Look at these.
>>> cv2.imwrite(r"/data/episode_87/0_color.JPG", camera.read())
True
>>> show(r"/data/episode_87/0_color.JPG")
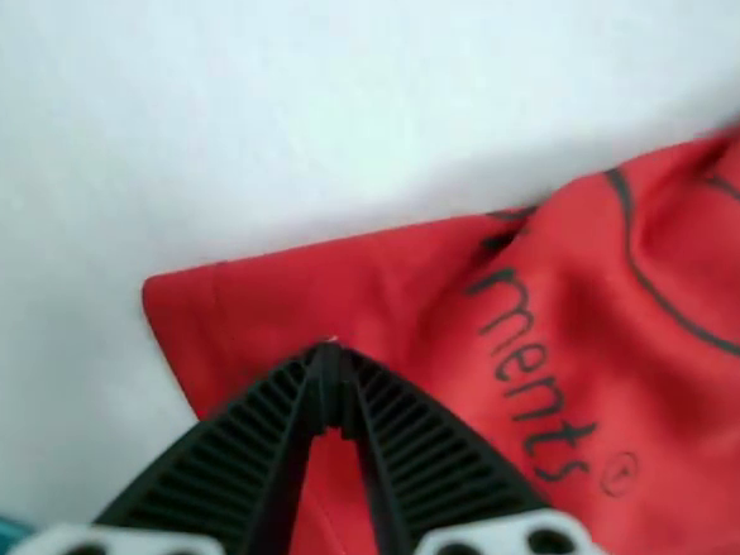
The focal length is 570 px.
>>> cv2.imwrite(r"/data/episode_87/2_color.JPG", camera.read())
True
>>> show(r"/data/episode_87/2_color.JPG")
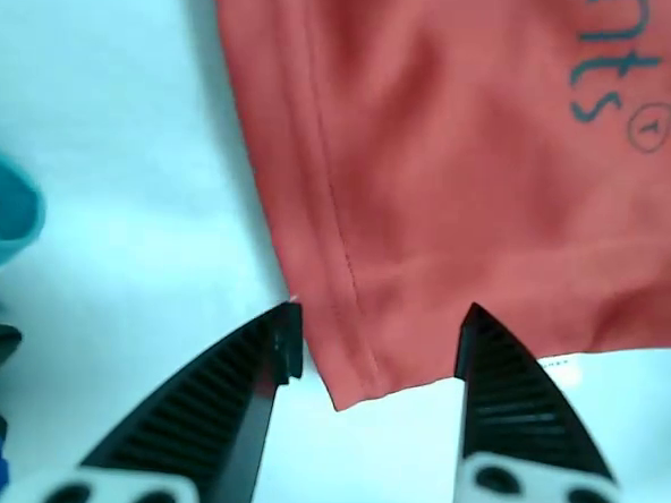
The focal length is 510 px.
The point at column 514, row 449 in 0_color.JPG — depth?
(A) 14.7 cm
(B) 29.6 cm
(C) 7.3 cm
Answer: A
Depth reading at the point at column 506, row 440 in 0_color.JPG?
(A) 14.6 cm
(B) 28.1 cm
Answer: A
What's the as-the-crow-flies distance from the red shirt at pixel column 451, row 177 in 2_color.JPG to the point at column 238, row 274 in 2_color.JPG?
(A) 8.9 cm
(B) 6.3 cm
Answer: B
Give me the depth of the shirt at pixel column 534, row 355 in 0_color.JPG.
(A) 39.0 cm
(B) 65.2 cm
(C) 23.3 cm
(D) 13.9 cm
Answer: D
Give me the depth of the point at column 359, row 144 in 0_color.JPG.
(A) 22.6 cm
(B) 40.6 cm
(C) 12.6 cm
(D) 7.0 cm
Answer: C
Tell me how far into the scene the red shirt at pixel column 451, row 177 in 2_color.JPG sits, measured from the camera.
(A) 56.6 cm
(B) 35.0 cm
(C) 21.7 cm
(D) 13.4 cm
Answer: D
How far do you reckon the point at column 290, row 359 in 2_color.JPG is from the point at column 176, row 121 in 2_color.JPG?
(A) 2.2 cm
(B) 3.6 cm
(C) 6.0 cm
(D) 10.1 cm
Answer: C
